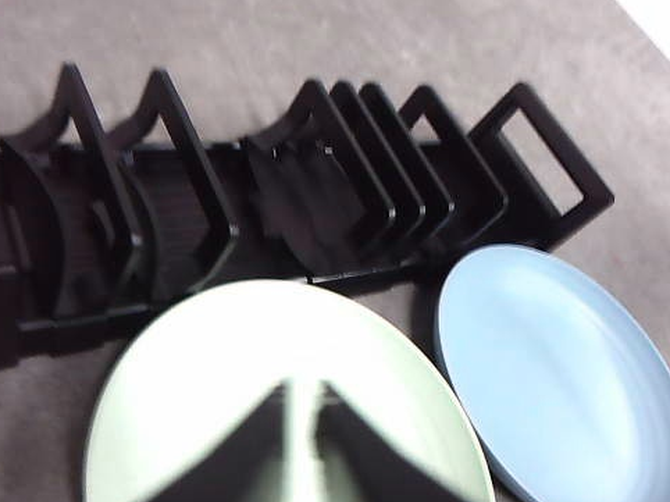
In this picture, how far from the camera is pixel <64, 93>? In cm, please. A rough figure will do. 29
In this image, which is closer: the rack located at <328, 205> or pixel <659, 384>? rack located at <328, 205>
Q: distance between the green plate located at <211, 384> and the rack located at <328, 205>? In cm, please. A rough figure will do. 13
Give me the depth of the green plate located at <211, 384>. In cm, please. A rough figure will do. 31
